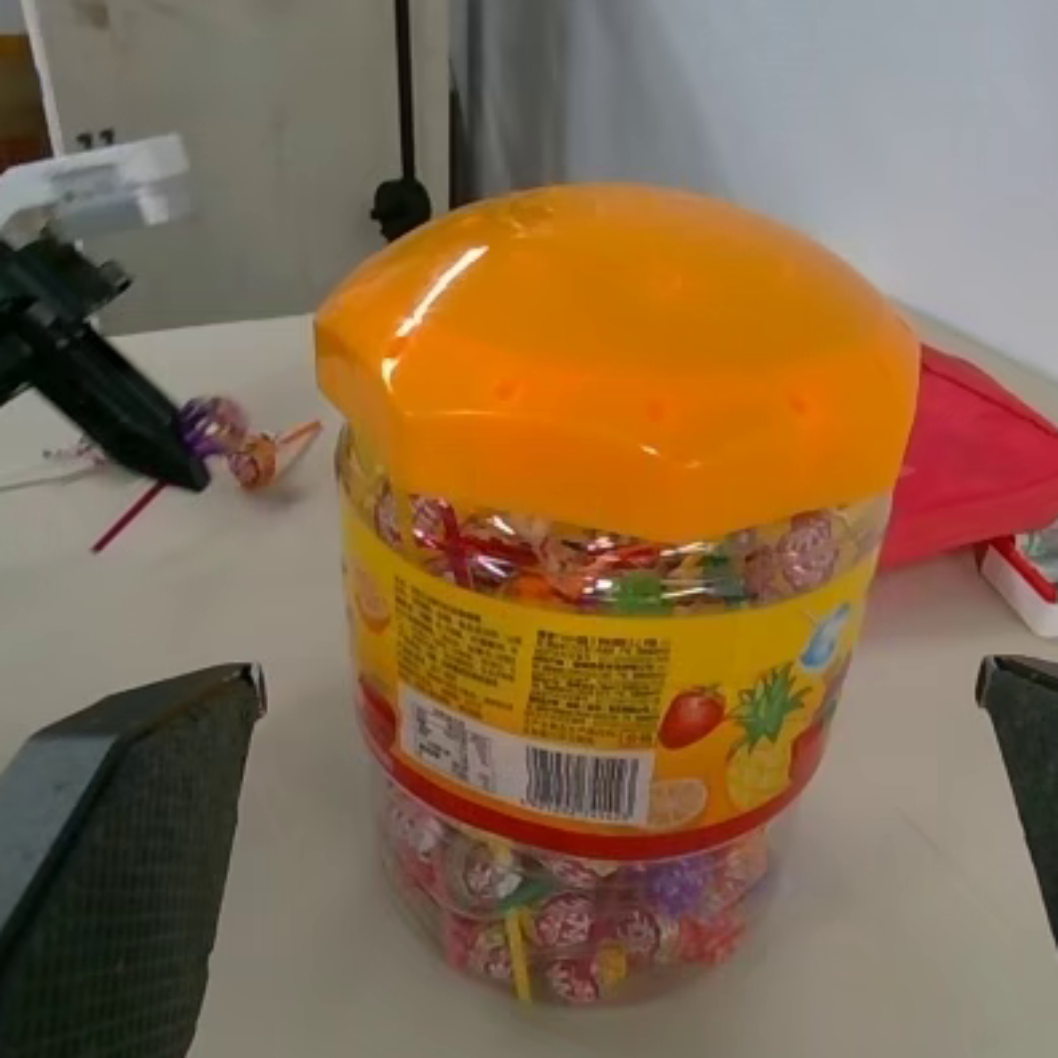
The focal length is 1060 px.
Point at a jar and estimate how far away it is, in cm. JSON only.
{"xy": [629, 407], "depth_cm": 20.6}
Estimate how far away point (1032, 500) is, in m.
0.527
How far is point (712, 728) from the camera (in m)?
0.253
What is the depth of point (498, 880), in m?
0.298
